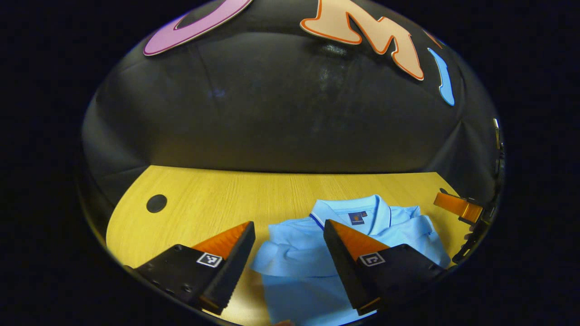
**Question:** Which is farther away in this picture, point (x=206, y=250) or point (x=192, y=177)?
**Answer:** point (x=192, y=177)

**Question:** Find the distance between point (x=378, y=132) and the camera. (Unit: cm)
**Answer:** 25.4

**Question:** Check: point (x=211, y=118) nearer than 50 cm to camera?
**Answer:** yes

